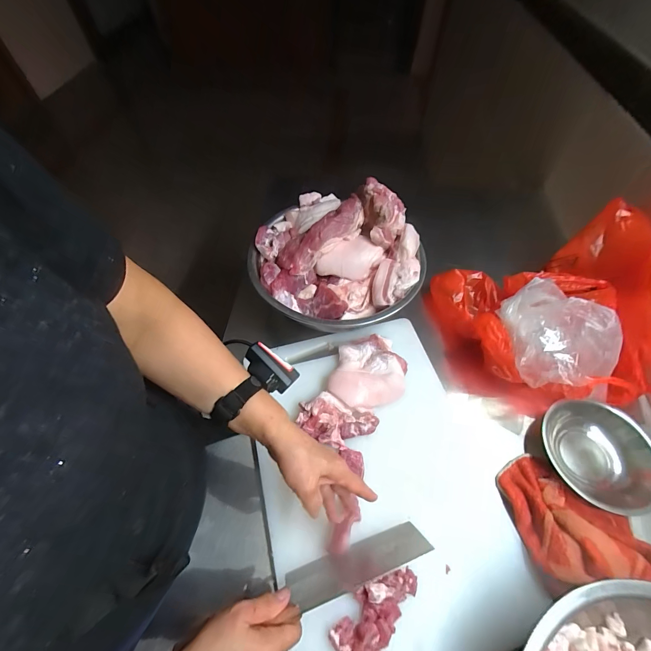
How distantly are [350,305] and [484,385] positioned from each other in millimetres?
310

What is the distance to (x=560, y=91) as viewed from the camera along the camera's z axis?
2.782 ft

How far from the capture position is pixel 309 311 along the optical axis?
0.603 meters

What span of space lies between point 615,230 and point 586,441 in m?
0.363

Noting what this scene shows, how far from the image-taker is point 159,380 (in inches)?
13.47

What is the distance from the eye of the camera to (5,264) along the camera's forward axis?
0.176 metres

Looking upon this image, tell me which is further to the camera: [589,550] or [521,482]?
[521,482]

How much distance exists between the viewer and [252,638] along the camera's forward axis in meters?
0.304

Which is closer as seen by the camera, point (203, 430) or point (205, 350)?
point (205, 350)

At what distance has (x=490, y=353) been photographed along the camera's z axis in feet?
1.770

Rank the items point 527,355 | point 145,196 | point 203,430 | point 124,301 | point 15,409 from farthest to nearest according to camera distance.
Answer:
1. point 145,196
2. point 527,355
3. point 203,430
4. point 124,301
5. point 15,409

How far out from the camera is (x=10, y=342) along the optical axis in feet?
0.545

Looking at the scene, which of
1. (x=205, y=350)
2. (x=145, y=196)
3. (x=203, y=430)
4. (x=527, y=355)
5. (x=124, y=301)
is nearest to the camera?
(x=124, y=301)

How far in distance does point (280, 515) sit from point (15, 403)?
393 mm

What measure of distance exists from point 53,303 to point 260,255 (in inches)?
17.55

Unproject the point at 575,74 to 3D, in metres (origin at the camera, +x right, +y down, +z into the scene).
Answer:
(0.602, -0.605, 0.761)

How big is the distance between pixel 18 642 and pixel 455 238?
56.12 inches

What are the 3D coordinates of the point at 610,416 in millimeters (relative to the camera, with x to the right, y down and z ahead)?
(448, 143, 498)

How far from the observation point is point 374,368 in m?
0.551

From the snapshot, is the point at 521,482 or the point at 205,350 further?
the point at 521,482

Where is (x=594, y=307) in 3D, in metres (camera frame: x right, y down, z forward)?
(0.402, -0.027, 0.471)

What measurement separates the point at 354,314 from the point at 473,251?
89.7cm

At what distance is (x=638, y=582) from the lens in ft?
1.138
